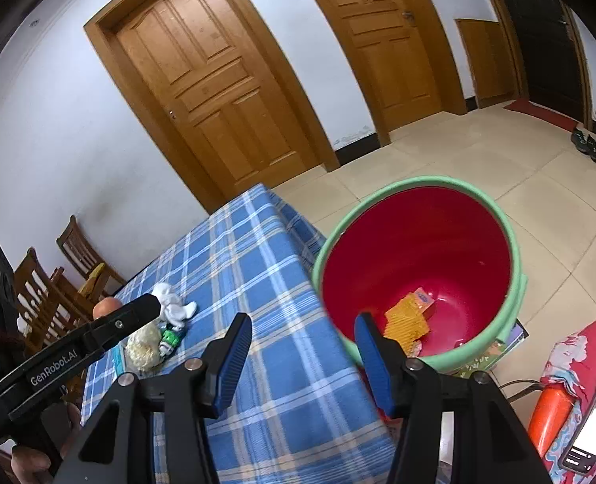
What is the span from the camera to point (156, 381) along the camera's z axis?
65 millimetres

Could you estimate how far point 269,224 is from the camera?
355 millimetres

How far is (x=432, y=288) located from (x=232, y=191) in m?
1.710

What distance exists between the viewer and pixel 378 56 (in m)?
1.395

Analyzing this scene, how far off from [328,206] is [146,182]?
1236mm

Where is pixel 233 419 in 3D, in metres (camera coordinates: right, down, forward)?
(-0.057, 0.153, 0.165)

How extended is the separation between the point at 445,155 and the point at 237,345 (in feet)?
5.239

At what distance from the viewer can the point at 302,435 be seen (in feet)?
0.446

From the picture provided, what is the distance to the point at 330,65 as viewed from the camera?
4.090ft

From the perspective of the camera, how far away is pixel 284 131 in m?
1.663

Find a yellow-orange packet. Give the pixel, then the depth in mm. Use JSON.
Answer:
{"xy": [410, 314], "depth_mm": 365}

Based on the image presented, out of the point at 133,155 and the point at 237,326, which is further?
the point at 133,155

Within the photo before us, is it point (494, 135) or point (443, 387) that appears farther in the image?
point (494, 135)

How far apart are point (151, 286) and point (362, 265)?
406 mm

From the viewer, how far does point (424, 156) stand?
1.324 m

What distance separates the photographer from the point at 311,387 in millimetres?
163

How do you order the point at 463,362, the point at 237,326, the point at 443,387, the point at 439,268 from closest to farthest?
the point at 443,387 → the point at 237,326 → the point at 463,362 → the point at 439,268

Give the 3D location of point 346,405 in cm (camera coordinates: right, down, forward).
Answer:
(3.4, 11.5, 14.2)
